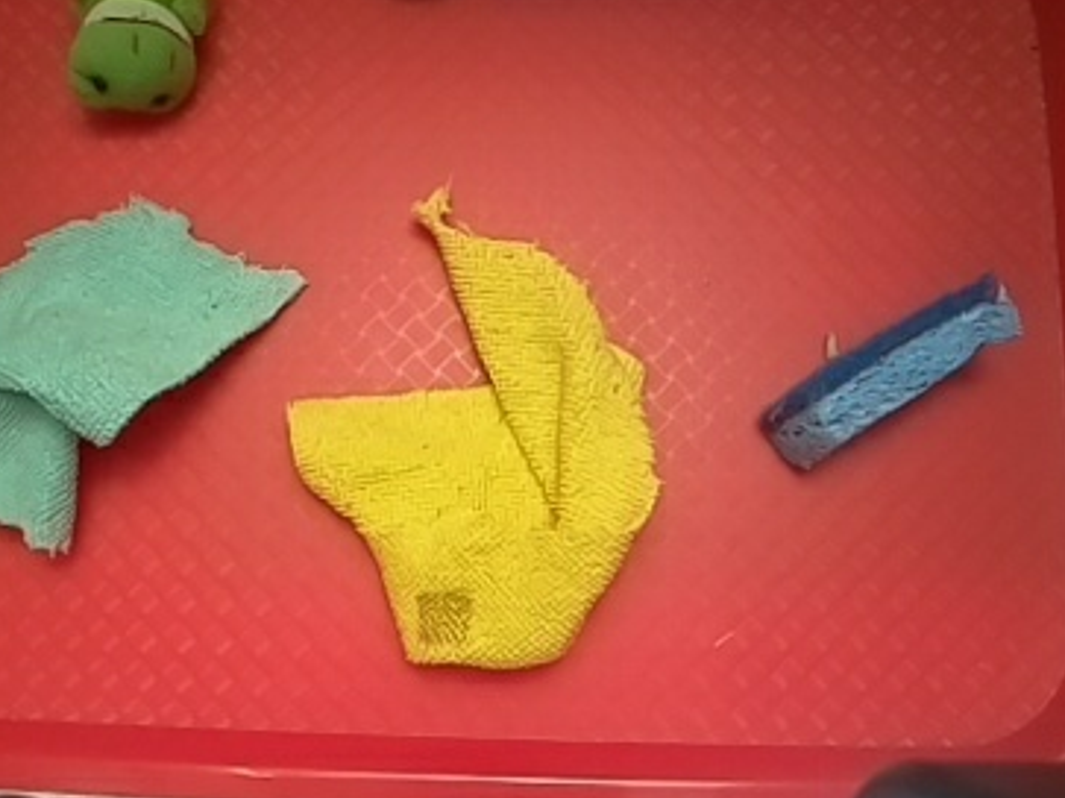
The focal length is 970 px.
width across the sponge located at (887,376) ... 2.2 cm
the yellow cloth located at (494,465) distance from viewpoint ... 27.8 cm
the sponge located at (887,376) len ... 7.4 cm
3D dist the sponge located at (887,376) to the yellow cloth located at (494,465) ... 11.0 cm
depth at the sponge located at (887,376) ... 26.0 cm
